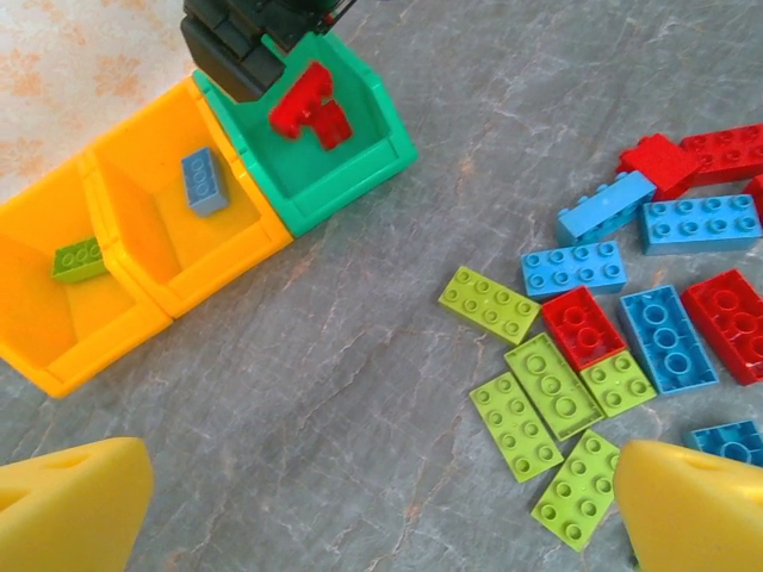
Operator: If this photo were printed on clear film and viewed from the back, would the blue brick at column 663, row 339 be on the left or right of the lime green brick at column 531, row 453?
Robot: Left.
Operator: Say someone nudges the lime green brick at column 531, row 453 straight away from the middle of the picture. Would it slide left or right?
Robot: Right.
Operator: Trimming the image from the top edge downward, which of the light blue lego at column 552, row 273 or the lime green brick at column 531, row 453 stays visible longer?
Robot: The lime green brick.
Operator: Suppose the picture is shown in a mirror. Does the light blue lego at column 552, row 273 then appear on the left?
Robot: Yes.
